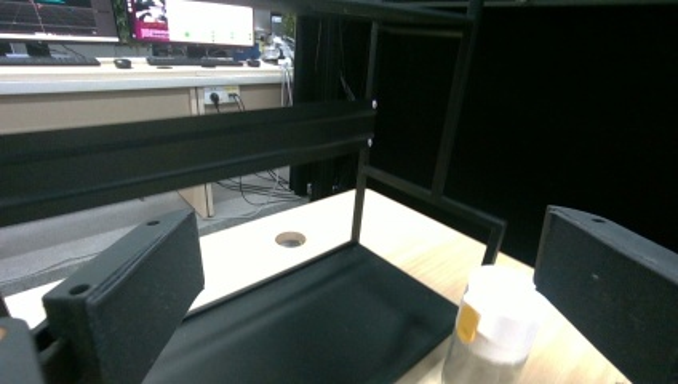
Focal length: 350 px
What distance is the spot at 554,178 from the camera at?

~40.5in

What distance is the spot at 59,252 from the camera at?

~60.9in

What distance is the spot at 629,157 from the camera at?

~35.0in

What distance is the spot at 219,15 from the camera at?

~74.6in

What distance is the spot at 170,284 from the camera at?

~3.1in

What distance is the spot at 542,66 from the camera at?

~39.7in

